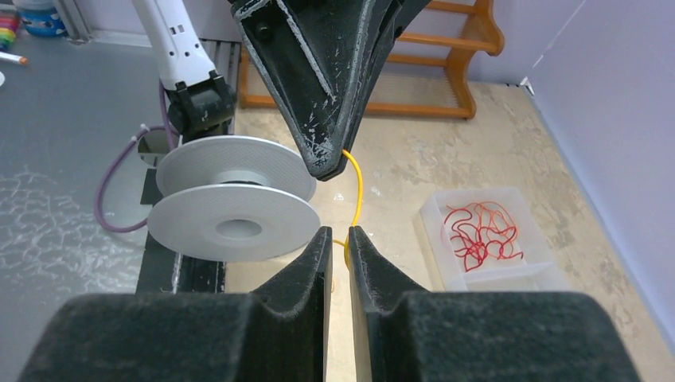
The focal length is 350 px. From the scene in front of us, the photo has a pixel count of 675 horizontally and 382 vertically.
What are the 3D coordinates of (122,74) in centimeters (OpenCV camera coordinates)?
(-41.6, -22.9, 64.1)

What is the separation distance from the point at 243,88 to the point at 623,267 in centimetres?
78.7

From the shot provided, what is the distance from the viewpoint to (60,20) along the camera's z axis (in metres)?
0.64

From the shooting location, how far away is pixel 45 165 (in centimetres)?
51.5

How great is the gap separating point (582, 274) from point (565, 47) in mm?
537

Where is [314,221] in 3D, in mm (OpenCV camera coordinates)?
(-36, 30, 421)

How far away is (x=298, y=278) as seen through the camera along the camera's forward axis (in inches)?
3.50

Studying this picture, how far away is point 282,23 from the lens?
0.16m

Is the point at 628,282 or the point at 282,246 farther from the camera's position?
the point at 628,282

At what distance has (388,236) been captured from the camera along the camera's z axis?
1.874ft

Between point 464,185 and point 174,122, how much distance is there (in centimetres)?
51.1

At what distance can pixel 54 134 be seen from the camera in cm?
54.5

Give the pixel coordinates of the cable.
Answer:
(359, 191)

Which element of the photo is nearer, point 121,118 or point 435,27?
point 121,118

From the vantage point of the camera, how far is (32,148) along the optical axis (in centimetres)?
52.6

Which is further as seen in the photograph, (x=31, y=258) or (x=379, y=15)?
(x=31, y=258)

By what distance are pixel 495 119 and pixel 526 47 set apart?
22.7 cm

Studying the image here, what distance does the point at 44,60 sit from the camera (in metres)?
0.62
